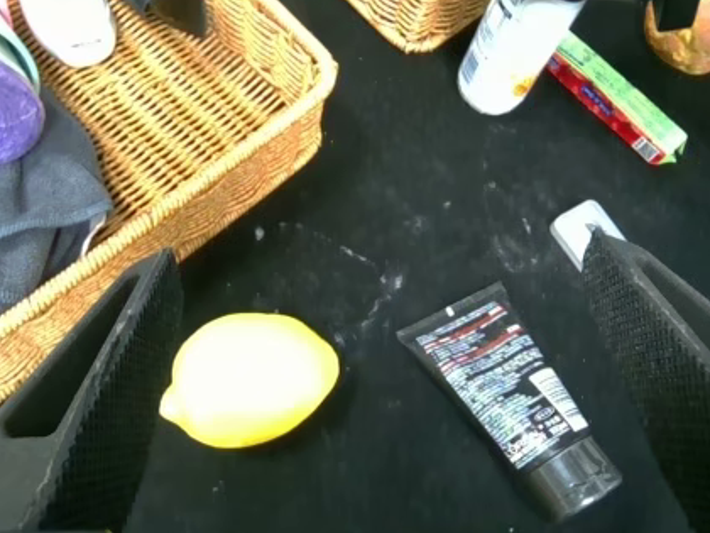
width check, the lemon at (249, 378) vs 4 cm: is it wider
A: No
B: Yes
B
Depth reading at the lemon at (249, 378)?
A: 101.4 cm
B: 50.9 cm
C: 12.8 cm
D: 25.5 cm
D
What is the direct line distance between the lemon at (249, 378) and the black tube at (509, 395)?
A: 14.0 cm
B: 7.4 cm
A
